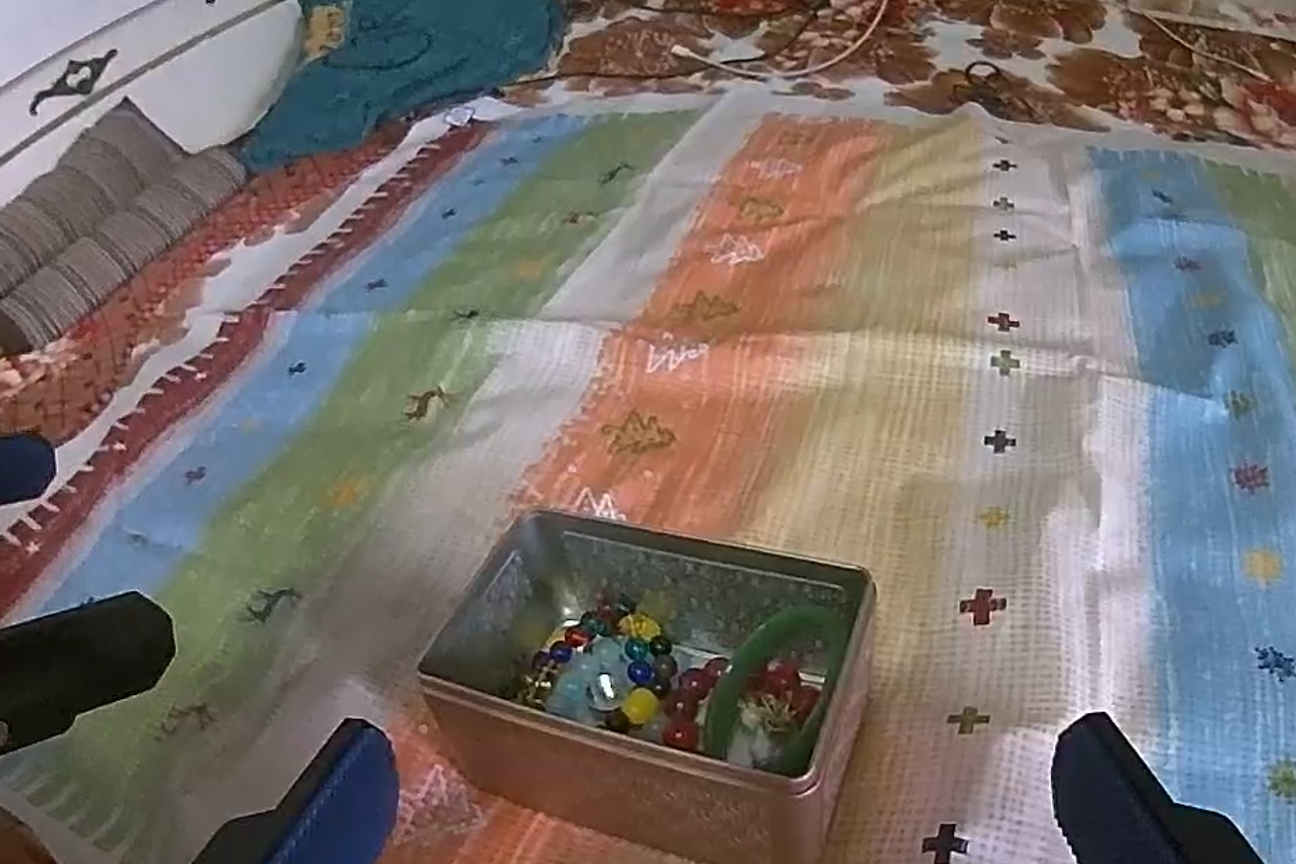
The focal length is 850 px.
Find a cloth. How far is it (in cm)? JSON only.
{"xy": [429, 0], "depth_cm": 94.8}
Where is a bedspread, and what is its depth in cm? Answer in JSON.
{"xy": [1291, 463], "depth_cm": 39.6}
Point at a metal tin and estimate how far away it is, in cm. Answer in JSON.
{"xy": [759, 824], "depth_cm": 25.2}
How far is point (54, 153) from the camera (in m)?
0.718
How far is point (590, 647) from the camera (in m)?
0.355
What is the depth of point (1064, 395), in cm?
44.0
